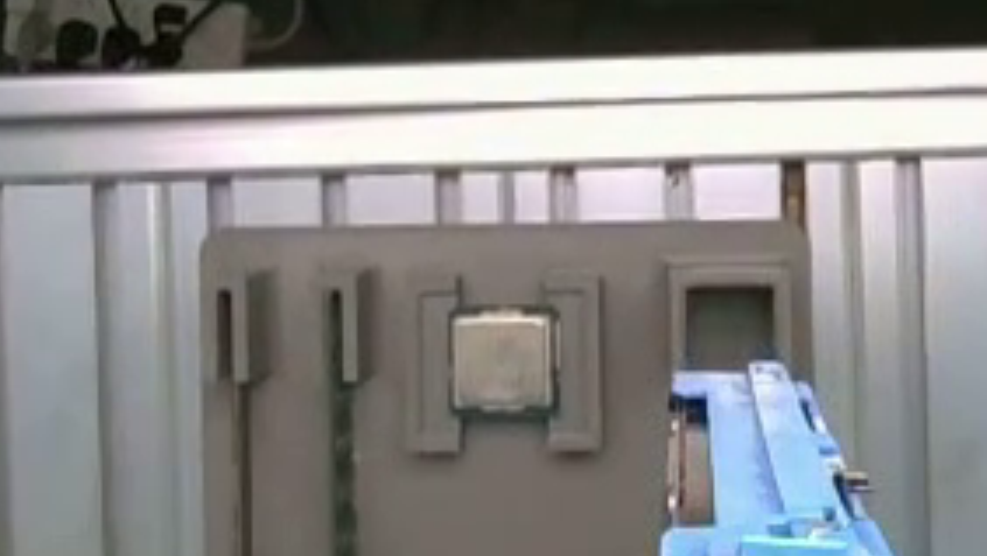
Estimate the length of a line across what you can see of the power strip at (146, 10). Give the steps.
True size: about 22.0 cm
Edges: (5, 10), (246, 10)
Apparent size = 246 - 5 = 241 px
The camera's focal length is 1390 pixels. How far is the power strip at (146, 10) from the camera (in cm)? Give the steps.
Depth = focal length * true size / apparent size = 1390 * 22.0 / 241 = 126.9 cm
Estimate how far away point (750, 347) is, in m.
0.47
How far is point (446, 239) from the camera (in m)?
0.47
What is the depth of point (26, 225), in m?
0.48
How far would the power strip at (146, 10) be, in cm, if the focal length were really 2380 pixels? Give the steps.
Depth = focal length * true size / apparent size = 2380 * 22.0 / 241 = 217.3 cm
